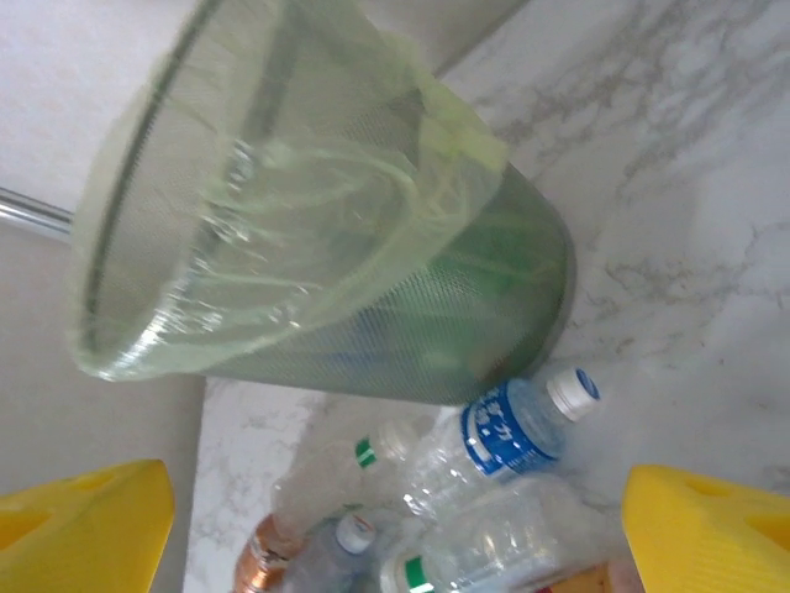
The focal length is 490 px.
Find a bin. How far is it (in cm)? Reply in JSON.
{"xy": [372, 236], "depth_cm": 22.4}
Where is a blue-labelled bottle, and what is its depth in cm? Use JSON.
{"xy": [512, 433], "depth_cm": 31.5}
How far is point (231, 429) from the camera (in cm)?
72.5
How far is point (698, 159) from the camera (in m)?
0.338
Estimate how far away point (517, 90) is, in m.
0.488
